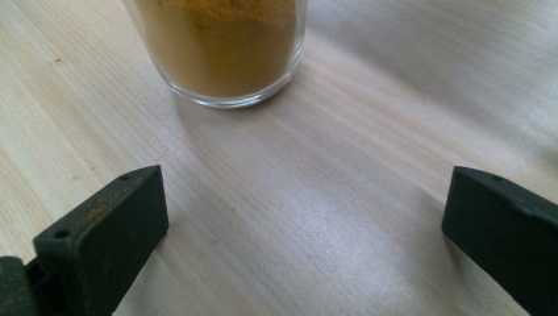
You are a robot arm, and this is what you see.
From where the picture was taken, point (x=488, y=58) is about 0.157 metres away.
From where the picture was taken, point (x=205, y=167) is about 0.129 metres away.
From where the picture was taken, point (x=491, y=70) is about 0.153 metres away.
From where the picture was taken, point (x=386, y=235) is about 0.116 metres away.
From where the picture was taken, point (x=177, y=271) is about 0.110 metres away.
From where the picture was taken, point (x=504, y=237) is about 0.071 metres away.
